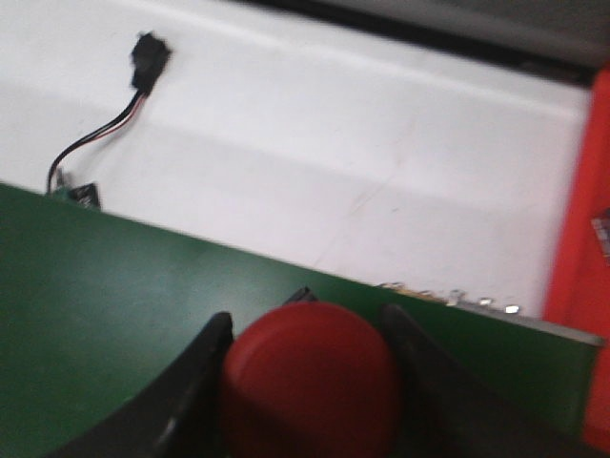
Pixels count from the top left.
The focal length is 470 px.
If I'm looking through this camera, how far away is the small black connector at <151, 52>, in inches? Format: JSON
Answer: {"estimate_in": 12.9}
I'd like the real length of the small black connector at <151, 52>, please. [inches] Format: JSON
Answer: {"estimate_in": 1.4}
